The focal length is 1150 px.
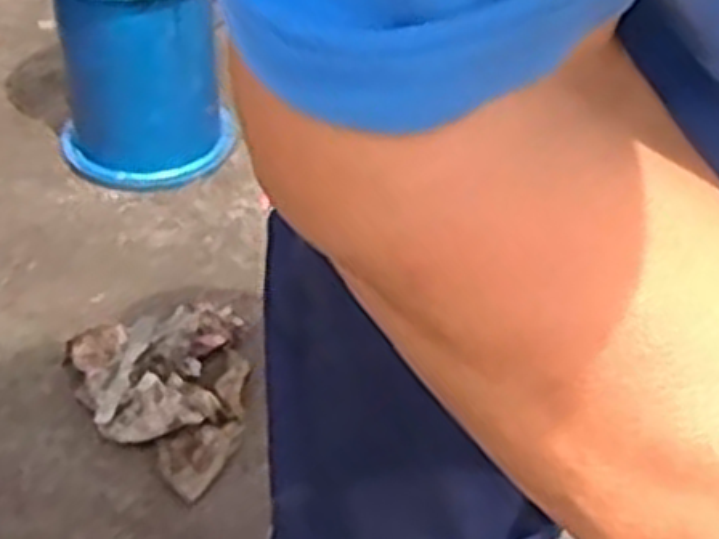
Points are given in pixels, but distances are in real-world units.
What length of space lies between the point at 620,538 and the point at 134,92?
1.44 metres

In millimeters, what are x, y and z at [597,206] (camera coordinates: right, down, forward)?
(50, -13, 241)

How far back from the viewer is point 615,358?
9.37 inches

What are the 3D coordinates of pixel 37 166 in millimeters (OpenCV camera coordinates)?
(-482, -153, 1754)

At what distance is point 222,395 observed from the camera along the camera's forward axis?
1.35m

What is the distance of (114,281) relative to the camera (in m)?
1.54

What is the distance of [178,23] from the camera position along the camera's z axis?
158.9 centimetres

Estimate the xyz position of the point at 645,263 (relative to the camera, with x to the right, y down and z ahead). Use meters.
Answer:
(0.060, -0.001, 0.239)

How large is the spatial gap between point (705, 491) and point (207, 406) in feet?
3.71

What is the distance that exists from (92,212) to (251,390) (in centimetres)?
45.3

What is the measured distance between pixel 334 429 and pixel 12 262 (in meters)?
1.11

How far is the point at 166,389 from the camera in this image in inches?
52.33

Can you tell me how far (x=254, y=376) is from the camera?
136.6cm

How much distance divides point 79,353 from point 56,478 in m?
0.16

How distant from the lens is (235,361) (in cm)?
137.1

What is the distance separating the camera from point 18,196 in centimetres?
170.0

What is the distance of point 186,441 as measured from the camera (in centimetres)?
132.0
